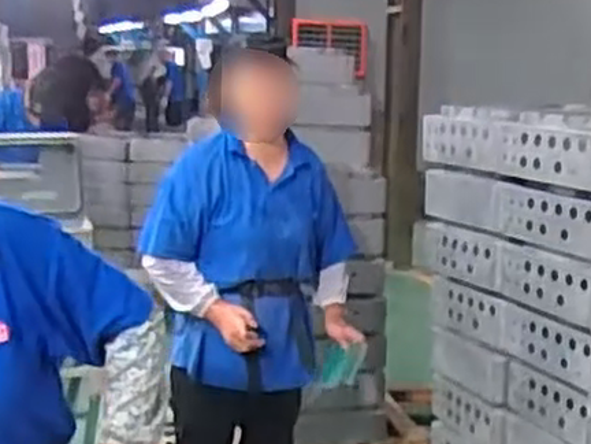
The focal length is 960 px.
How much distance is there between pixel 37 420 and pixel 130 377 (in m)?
0.131

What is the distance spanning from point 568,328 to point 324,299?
74.9 centimetres

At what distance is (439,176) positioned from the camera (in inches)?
90.15

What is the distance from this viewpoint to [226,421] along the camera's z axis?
2.365 metres

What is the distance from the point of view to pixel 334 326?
2.379 m

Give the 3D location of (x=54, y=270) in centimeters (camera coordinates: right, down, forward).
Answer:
(-31.0, 6.5, 129.9)

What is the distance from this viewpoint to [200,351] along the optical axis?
7.521ft

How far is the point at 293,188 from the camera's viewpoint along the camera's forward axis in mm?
2300

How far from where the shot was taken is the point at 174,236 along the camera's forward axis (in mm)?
2245

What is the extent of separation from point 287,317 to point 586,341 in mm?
792

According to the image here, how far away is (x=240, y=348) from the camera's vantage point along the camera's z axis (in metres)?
2.246

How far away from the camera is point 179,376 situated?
2290 millimetres

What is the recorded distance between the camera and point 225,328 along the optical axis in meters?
2.248

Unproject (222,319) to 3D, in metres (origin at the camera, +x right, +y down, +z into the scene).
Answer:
(-0.167, 0.228, 2.264)

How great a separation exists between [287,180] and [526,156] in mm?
606

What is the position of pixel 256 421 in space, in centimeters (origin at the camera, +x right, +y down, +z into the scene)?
(-9.5, 49.6, 240.0)

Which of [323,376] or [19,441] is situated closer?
[19,441]

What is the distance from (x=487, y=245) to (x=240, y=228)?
22.54 inches

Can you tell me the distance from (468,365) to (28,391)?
4.122 ft
